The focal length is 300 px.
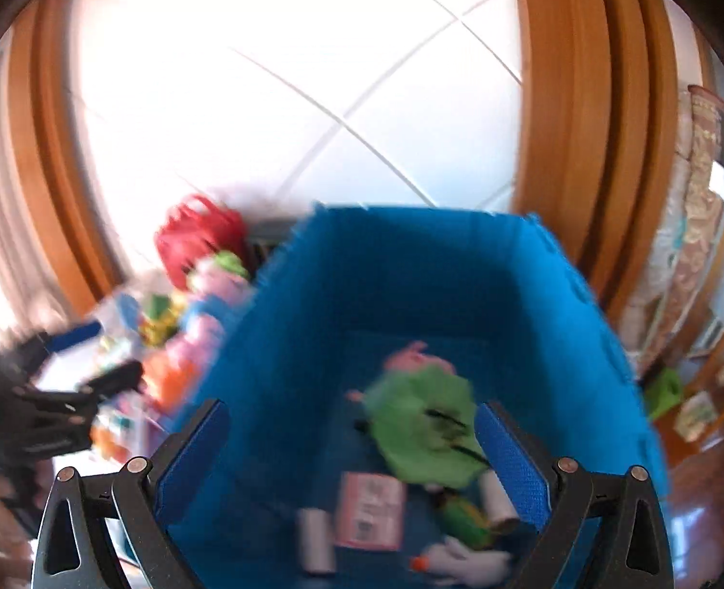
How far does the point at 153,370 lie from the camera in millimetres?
415

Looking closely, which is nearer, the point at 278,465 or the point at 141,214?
the point at 278,465

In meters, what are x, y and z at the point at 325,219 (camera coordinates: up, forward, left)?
(0.133, 0.507, 0.063)

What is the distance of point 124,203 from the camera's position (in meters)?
0.793

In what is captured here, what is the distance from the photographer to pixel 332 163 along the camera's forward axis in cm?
71.7

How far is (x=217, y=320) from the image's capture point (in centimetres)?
48.5

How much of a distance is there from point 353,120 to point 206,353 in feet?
2.017

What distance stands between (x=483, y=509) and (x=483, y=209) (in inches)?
28.03

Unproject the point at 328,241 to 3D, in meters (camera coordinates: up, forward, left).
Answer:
(0.096, 0.527, 0.059)

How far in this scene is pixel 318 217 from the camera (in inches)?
18.97

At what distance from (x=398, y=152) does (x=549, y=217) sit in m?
0.418

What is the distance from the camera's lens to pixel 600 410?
20.8 cm

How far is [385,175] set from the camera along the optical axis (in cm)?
72.6

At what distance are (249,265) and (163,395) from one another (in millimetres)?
444

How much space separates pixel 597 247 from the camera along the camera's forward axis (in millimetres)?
622

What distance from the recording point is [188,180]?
753 mm

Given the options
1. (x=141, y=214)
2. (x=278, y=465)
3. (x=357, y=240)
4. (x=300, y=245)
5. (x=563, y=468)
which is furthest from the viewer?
(x=141, y=214)

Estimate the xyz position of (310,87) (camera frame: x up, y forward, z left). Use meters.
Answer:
(0.512, 0.595, 0.120)

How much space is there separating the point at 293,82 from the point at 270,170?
25.3 centimetres

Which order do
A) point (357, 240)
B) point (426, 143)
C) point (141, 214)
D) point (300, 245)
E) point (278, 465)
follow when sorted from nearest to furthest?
1. point (278, 465)
2. point (300, 245)
3. point (357, 240)
4. point (426, 143)
5. point (141, 214)

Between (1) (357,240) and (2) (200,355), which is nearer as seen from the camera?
(2) (200,355)

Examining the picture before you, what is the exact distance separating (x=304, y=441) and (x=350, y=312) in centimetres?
30.4

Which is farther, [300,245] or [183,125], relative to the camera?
[183,125]
